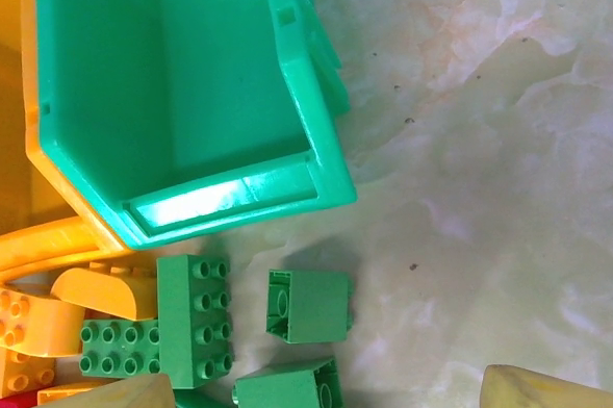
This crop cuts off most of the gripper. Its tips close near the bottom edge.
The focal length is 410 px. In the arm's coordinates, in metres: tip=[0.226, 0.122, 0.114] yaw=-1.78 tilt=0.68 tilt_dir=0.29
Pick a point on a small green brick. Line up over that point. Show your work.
Small green brick: at (195, 326)
Where the gripper would land: (405, 338)
Error right in the picture ≈ -0.096 m
Error up in the picture ≈ 0.007 m
Picture right, in the arm's axes = (cos(yaw), sin(yaw)) = (cos(-1.78), sin(-1.78)) = (-0.208, -0.978)
Picture up, in the arm's axes = (-sin(yaw), cos(yaw)) = (0.978, -0.208)
Move = error right × picture right + error up × picture up = -0.096 × (-0.208, -0.978) + 0.007 × (0.978, -0.208) = (0.027, 0.092) m
New position = tip + move = (0.226, 0.122) + (0.027, 0.092) = (0.253, 0.214) m
Length of the move = √(0.027² + 0.092²) = 0.096 m
Lined up before moving (within 0.02 m)? 0.096 ≥ 0.02, so no
